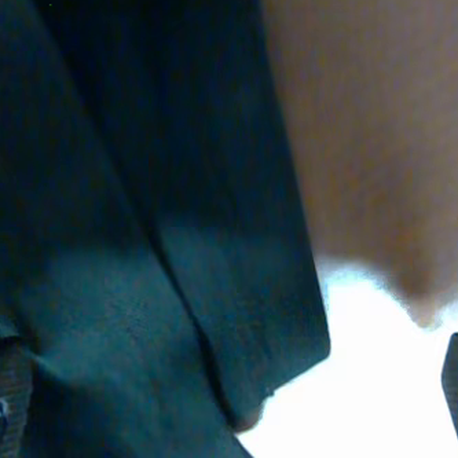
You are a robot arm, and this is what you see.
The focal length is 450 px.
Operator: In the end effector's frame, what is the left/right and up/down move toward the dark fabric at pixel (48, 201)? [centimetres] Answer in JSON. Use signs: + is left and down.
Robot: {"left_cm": 4, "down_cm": -3}
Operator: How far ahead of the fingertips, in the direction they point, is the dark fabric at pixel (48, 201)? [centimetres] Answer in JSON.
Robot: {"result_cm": 2}
